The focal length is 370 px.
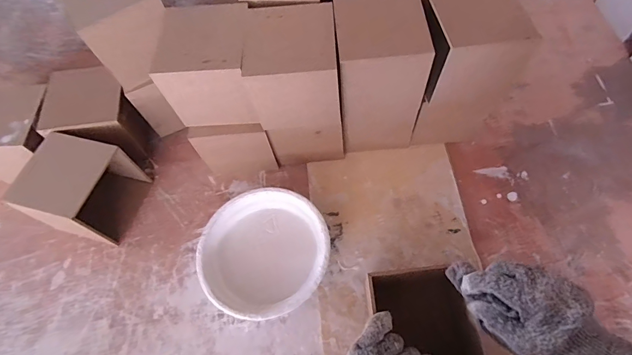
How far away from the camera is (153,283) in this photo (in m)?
0.544

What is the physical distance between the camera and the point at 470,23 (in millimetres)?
418

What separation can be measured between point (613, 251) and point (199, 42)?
62.9cm

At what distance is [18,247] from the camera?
581 mm

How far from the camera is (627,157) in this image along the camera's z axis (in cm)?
55.8

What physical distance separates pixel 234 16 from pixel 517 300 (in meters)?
0.450

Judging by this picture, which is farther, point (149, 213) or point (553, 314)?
point (149, 213)

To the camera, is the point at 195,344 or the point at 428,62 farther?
the point at 195,344

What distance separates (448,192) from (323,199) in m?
0.194

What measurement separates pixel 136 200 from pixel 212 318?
0.733 ft

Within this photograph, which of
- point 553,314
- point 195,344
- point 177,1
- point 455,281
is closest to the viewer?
point 553,314

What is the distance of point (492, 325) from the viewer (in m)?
0.360

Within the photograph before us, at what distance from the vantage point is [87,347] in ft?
1.682

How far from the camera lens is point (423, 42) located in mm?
413

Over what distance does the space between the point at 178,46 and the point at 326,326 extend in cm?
40.2

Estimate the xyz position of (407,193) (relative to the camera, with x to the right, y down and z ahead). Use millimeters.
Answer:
(145, 25, 567)

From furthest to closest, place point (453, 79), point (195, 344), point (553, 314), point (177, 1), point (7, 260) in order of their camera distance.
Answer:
point (177, 1), point (7, 260), point (195, 344), point (453, 79), point (553, 314)

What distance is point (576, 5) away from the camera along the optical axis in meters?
0.723

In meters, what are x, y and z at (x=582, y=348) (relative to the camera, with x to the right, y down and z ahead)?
(0.230, 0.147, 0.310)

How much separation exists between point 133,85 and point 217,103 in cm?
17.1

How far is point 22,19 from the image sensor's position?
0.839 m

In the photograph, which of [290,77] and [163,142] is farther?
[163,142]

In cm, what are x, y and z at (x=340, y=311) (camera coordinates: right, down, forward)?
(3.4, 17.9, 49.8)
